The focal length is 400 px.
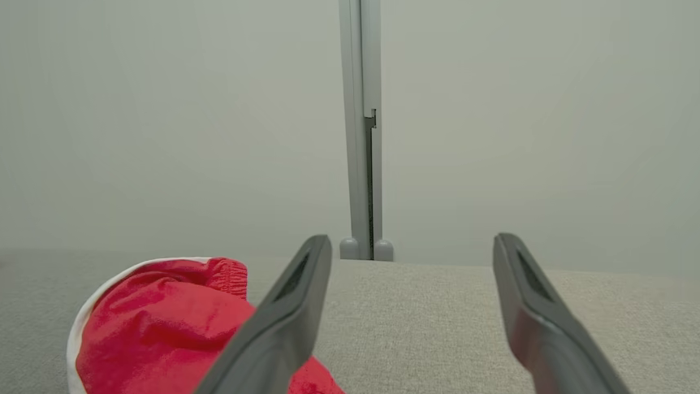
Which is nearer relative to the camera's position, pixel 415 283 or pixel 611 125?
pixel 415 283

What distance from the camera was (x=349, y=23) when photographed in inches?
26.75

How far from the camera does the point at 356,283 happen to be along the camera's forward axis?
1.408 feet

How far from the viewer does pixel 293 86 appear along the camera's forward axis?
0.74 meters

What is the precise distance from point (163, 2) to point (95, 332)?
65.0 cm

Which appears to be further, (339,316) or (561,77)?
(561,77)

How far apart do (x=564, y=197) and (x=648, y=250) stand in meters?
0.20

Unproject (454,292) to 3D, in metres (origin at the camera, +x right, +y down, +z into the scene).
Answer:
(0.105, 0.099, 0.405)

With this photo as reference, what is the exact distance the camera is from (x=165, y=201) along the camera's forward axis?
880 millimetres

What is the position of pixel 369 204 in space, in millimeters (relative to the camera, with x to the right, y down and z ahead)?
(37, 16, 807)

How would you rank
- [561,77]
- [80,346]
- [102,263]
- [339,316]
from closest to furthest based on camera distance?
[80,346]
[339,316]
[102,263]
[561,77]

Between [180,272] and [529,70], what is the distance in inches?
23.61

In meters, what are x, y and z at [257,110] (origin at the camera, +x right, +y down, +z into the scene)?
(-0.172, -0.161, 0.768)

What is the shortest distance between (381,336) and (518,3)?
1.852ft

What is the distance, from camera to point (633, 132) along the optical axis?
0.64m

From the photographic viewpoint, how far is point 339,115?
0.74 m

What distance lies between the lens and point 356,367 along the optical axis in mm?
305

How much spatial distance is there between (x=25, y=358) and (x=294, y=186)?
1.684 ft

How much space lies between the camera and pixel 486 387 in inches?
10.97

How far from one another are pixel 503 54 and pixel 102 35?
72.4 centimetres

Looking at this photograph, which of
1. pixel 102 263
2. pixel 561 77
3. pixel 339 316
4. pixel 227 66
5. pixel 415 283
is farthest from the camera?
pixel 227 66

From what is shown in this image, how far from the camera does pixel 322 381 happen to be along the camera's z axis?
0.783 ft

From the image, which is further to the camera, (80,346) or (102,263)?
(102,263)
